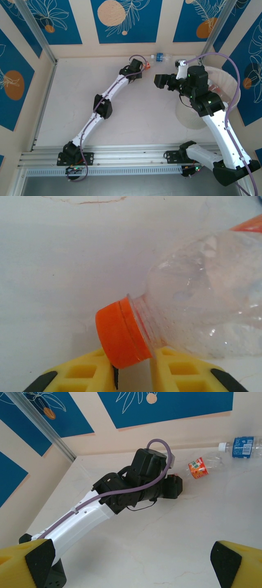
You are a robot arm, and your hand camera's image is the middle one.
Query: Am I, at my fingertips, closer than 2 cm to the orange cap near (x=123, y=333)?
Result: no
